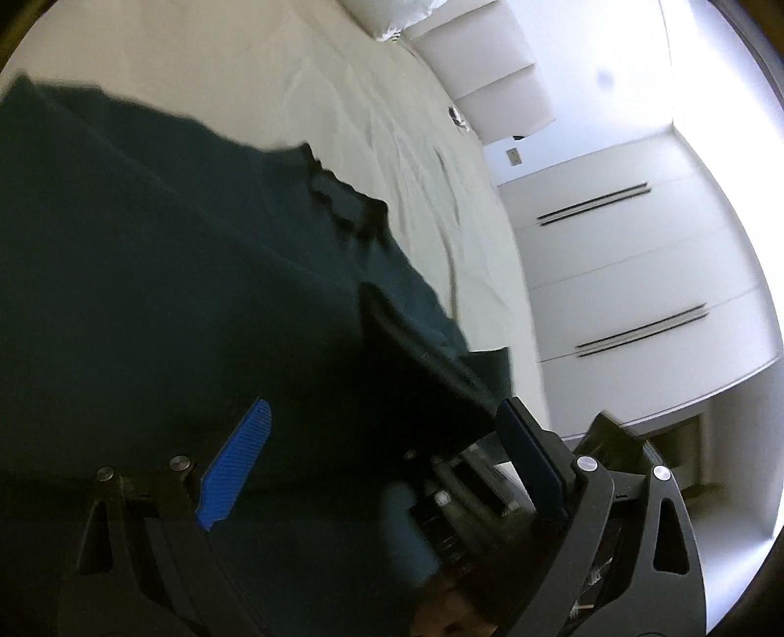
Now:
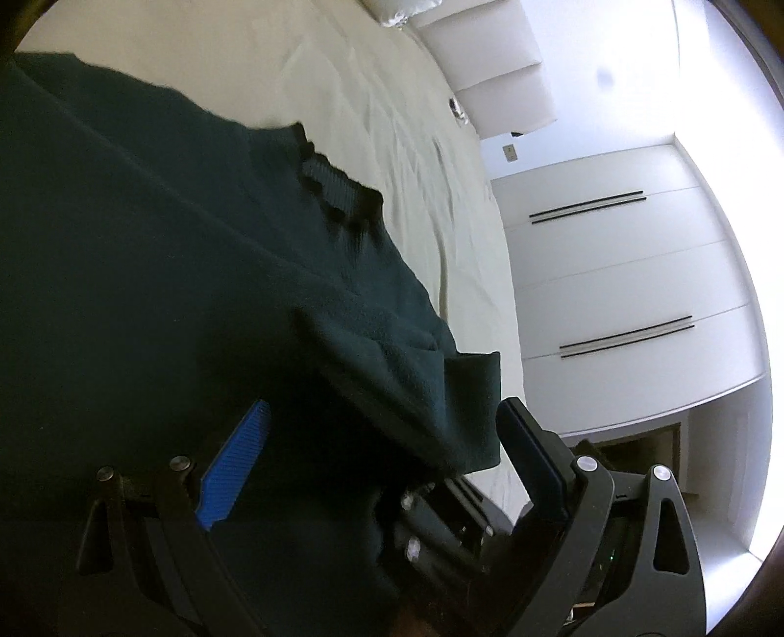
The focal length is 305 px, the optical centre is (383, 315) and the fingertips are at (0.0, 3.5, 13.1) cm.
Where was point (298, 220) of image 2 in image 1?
[309, 230]
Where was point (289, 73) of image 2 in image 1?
[293, 96]
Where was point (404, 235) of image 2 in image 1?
[411, 242]
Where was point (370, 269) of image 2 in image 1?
[379, 273]
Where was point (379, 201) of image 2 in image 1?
[384, 209]
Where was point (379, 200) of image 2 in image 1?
[384, 209]
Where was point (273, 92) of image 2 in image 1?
[279, 115]
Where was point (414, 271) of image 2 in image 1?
[422, 274]
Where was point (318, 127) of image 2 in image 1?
[323, 145]
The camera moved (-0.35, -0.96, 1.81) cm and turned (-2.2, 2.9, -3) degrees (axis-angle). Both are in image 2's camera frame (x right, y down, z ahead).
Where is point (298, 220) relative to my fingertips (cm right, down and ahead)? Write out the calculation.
Same point in image 1: (309, 230)
Lens distortion: small
With the camera's turn undone = (309, 230) rotated by (2.2, -2.9, 3) degrees = (296, 212)
Shift in y = 212 - 220 = -8 px, too small to triangulate
Estimated depth: about 16.4 cm
Right of the camera: about -4.9 cm
Down from the camera: about -5.5 cm
From the fingertips = (right, down, depth) - fingertips = (-4.9, -5.5, 16.4) - (0.0, 3.5, 13.1) = (-4.9, -9.0, 3.3) cm
Between the fingers? no
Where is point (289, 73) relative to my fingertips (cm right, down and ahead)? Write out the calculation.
Same point in image 1: (293, 96)
Lens distortion: too large to triangulate
Estimated depth: about 19.0 cm
Right of the camera: about -8.1 cm
Down from the camera: about -20.8 cm
From the fingertips = (right, down, depth) - fingertips = (-8.1, -20.8, 19.0) - (0.0, 3.5, 13.1) = (-8.1, -24.3, 5.9) cm
Between the fingers? no
